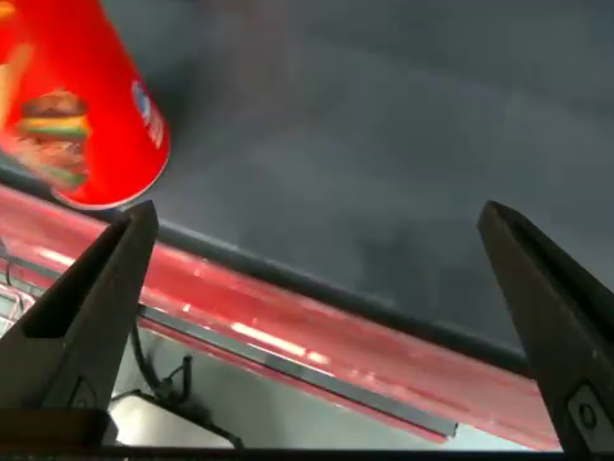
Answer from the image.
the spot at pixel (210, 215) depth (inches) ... 8.0
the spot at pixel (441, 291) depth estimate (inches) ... 7.7
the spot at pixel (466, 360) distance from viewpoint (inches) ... 7.3
